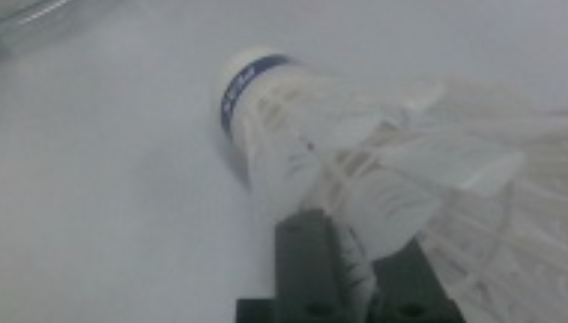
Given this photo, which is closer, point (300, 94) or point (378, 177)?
point (378, 177)

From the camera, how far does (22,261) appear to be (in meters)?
0.169

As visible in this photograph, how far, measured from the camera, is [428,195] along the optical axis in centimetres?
11.3

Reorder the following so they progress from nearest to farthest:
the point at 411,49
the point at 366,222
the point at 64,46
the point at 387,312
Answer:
1. the point at 387,312
2. the point at 366,222
3. the point at 411,49
4. the point at 64,46

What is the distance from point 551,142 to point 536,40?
5.6cm

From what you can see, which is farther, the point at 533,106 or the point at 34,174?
the point at 34,174

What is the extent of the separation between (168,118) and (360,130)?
0.079 metres

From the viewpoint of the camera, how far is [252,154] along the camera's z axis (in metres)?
0.150

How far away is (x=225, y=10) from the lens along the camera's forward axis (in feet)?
0.672

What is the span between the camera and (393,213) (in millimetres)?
106

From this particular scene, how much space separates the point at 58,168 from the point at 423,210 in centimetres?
11.5

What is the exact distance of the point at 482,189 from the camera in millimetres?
115

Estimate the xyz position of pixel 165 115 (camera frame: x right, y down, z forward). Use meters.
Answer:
(-0.034, -0.013, 0.187)

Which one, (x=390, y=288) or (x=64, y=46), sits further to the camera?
(x=64, y=46)

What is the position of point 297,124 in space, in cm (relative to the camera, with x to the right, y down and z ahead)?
(0.3, -0.7, 13.4)

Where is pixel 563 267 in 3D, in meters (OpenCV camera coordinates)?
(0.051, 0.019, 0.117)

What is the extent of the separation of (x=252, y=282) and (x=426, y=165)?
0.056m

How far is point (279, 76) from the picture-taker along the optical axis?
150 millimetres

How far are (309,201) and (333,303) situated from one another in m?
0.042

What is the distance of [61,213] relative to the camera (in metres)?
0.175

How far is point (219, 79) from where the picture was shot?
0.173 meters

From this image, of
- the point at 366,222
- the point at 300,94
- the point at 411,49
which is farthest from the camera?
the point at 411,49
